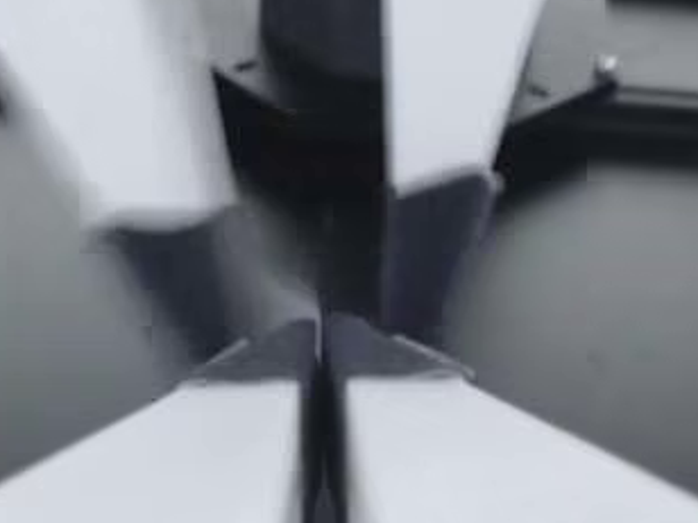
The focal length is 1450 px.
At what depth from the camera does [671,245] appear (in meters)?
0.571

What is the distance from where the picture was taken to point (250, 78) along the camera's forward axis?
0.611 meters

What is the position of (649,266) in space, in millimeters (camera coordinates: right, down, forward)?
(116, 2, 558)

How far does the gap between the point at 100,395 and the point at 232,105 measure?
0.182 m

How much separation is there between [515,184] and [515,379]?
12.3 cm

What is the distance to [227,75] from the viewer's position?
0.612m

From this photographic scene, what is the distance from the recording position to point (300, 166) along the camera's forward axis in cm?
60.0

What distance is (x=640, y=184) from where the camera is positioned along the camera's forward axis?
1.983ft

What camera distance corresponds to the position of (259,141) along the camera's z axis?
61.4 centimetres

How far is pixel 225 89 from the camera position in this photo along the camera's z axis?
61.8 cm

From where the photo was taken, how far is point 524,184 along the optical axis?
0.599 metres

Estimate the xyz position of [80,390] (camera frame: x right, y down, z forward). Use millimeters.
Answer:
(-89, 43, 481)

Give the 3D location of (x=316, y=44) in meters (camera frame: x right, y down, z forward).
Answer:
(-0.014, -0.093, 0.619)

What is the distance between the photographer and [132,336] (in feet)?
1.659
